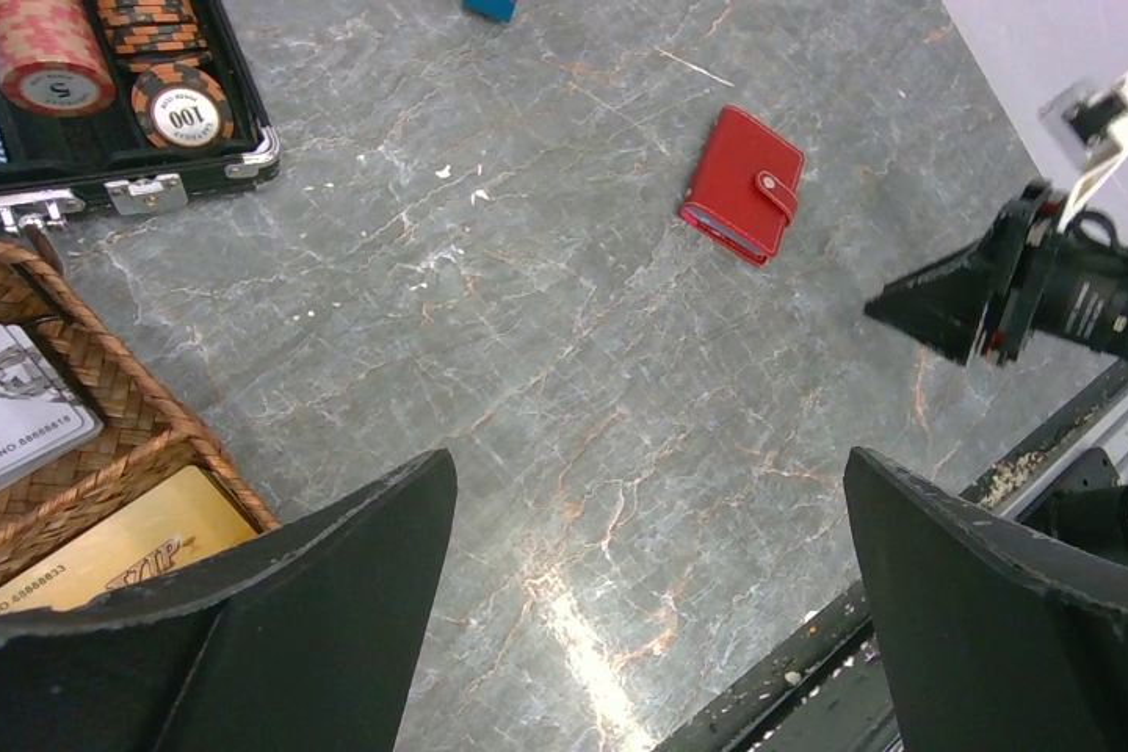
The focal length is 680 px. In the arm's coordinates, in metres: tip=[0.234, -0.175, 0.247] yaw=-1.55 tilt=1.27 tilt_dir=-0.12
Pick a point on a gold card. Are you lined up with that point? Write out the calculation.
Gold card: at (116, 549)
Going straight down, the gripper lands at: (465, 560)
Offset right in the picture ≈ -0.142 m
Offset up in the picture ≈ -0.005 m
Picture right, in the arm's axes = (cos(yaw), sin(yaw)) = (cos(-1.55), sin(-1.55)) = (0.021, -1.000)
Picture up, in the arm's axes = (-sin(yaw), cos(yaw)) = (1.000, 0.021)
Move = offset right × picture right + offset up × picture up = -0.142 × (0.021, -1.000) + (-0.005) × (1.000, 0.021) = (-0.008, 0.142) m
Goal = tip + move = (0.234, -0.175) + (-0.008, 0.142) = (0.226, -0.033) m
Distance to move = √((-0.008)² + 0.142²) = 0.142 m
Lined up (within 0.02 m)? 0.142 ≥ 0.02, so no
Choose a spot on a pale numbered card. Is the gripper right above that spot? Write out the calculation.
Pale numbered card: at (21, 411)
Going straight down, the gripper lands at: (465, 560)
Offset right in the picture ≈ -0.184 m
Offset up in the picture ≈ 0.047 m
Picture right, in the arm's axes = (cos(yaw), sin(yaw)) = (cos(-1.55), sin(-1.55)) = (0.021, -1.000)
Picture up, in the arm's axes = (-sin(yaw), cos(yaw)) = (1.000, 0.021)
Move = offset right × picture right + offset up × picture up = -0.184 × (0.021, -1.000) + 0.047 × (1.000, 0.021) = (0.043, 0.185) m
Goal = tip + move = (0.234, -0.175) + (0.043, 0.185) = (0.277, 0.010) m
Distance to move = √(0.043² + 0.185²) = 0.190 m
Lined up (within 0.02 m)? 0.190 ≥ 0.02, so no
